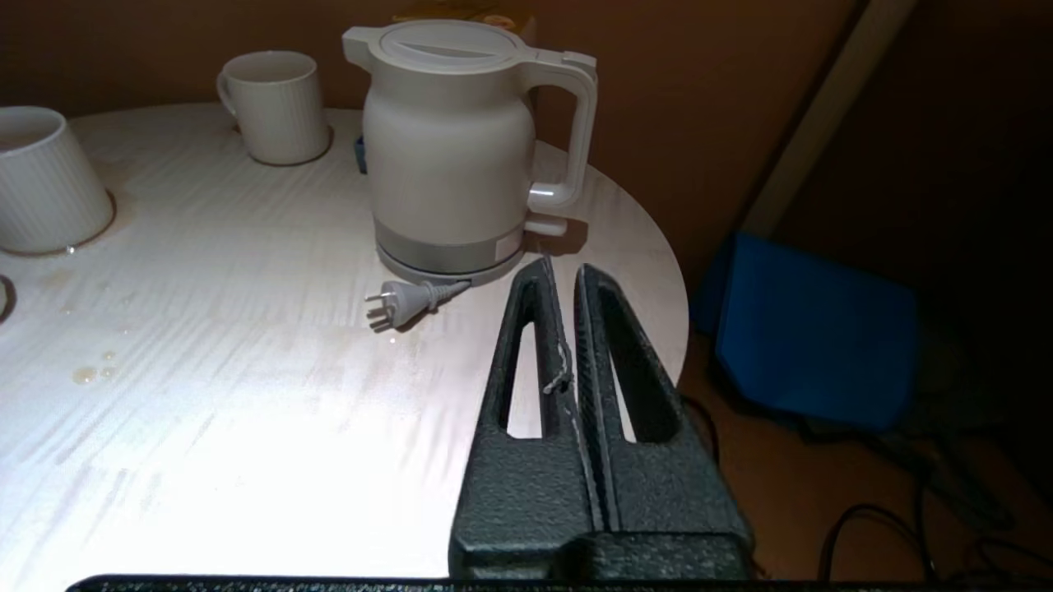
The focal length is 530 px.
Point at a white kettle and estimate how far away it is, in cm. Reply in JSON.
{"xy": [447, 124], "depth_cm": 35.1}
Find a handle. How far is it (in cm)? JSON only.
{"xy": [220, 79], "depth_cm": 53.5}
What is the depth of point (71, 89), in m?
0.670
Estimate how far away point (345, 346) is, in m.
0.389
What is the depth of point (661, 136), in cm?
69.4
